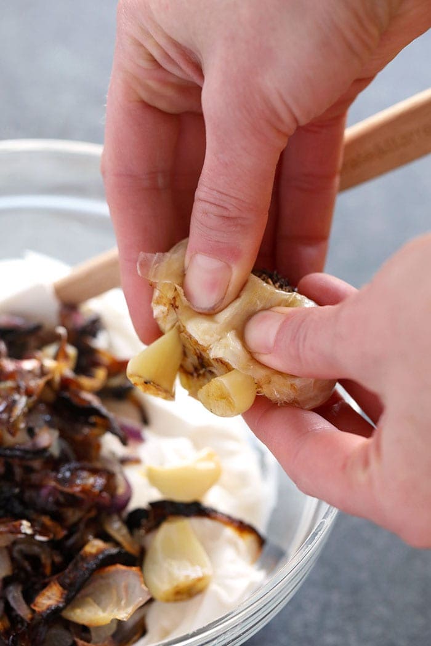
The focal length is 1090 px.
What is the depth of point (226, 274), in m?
0.273
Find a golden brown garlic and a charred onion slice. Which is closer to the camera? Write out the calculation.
Golden brown garlic: pixel (218, 343), depth ≈ 27.4 cm
Charred onion slice: pixel (192, 512), depth ≈ 32.7 cm
Compare the depths: 27.4 < 32.7
Closer to the camera: golden brown garlic
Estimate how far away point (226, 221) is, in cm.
26.8
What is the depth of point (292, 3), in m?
0.245
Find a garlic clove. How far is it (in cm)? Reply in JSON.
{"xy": [175, 563], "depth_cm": 31.3}
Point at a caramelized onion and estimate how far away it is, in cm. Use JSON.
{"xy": [108, 597], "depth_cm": 30.0}
